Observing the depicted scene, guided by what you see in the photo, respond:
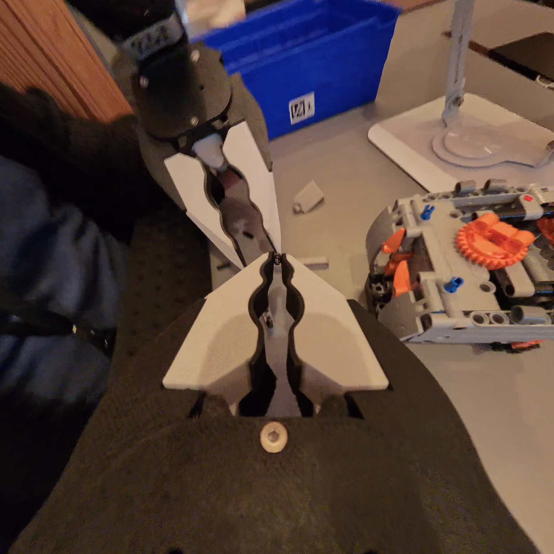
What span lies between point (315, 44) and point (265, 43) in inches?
8.22

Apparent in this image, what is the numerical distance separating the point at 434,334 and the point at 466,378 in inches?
3.69

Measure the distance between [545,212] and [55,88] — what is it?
74.6cm

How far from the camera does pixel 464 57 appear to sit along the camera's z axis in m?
0.27

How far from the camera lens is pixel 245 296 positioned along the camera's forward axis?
9.6 cm

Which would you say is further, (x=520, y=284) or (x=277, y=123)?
(x=277, y=123)

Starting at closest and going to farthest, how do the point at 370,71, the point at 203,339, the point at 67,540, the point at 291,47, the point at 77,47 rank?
the point at 67,540 < the point at 203,339 < the point at 370,71 < the point at 291,47 < the point at 77,47

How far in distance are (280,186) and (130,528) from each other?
333 mm

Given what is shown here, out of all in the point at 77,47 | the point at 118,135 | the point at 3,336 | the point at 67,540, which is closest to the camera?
the point at 67,540

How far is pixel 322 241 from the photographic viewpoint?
26.5 cm

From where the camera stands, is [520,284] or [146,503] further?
[520,284]

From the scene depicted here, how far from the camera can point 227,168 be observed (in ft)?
0.73

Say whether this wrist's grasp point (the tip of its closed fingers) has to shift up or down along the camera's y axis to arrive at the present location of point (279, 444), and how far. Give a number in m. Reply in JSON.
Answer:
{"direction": "down", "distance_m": 0.053}

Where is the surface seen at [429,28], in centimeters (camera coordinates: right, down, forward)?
(31.3, -51.1, 47.8)

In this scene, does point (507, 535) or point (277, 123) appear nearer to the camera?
point (507, 535)

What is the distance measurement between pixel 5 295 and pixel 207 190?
16.8 centimetres

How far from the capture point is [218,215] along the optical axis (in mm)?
182

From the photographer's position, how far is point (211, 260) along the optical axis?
280mm

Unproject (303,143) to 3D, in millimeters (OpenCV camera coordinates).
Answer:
(41, -209, 364)

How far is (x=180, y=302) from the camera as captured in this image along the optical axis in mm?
234

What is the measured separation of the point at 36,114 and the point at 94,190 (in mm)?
80

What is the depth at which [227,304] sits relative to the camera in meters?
0.09

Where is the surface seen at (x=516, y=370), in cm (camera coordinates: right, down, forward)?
(18.0, 7.0, 17.5)

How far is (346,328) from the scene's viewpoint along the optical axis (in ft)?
0.27

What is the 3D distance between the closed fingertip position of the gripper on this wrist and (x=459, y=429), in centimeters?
11.8

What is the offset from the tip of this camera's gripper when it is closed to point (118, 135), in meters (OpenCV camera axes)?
(-0.187, -0.152, 0.121)

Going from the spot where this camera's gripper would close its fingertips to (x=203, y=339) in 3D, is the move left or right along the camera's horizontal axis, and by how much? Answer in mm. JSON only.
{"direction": "left", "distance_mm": 25}
